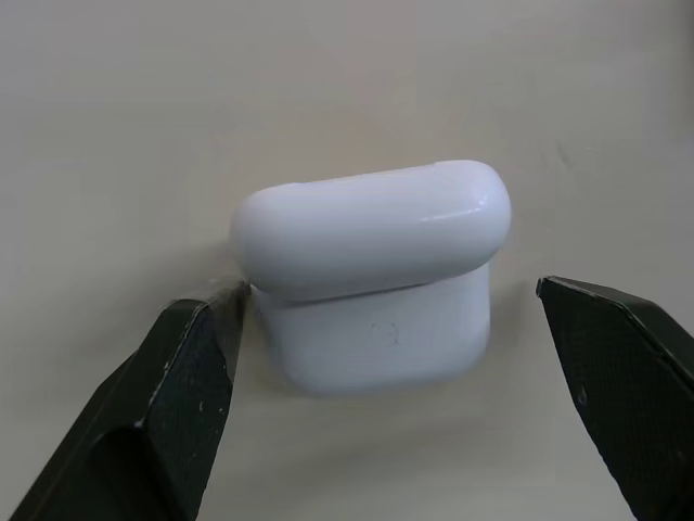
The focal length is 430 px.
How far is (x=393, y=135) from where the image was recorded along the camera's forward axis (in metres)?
0.10

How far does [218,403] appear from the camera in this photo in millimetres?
77

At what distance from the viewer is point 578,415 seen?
0.273 ft

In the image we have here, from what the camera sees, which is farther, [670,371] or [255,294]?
[255,294]

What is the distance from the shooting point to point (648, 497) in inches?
2.52

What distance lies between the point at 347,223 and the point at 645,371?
0.05m

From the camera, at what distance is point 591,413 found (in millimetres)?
79

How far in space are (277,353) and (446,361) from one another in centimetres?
3.4

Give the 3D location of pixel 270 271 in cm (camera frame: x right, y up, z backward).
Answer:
(-1.2, -0.1, -7.1)

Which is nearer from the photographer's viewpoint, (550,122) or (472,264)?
(472,264)

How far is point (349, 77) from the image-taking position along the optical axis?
0.320ft

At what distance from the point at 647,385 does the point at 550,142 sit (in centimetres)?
6.0

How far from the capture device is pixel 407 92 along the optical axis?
98mm

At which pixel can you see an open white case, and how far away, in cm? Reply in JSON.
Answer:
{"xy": [373, 278], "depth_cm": 7.2}

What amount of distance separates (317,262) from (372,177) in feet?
0.06

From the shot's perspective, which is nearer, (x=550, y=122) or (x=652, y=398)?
(x=652, y=398)

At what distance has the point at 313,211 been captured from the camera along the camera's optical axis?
69 mm

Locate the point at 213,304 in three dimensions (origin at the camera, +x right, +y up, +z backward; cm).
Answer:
(-2.3, -0.7, -7.8)
